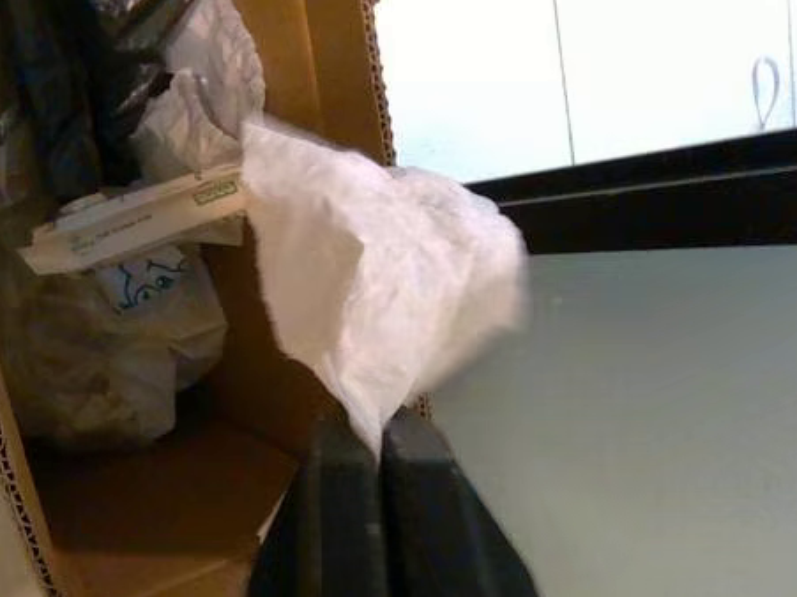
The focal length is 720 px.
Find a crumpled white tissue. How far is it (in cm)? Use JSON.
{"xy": [380, 274], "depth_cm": 10.0}
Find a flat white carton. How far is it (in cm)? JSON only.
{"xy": [122, 214], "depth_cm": 35.3}
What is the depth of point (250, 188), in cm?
12.0
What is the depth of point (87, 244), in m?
0.351
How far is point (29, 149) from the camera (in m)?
0.366
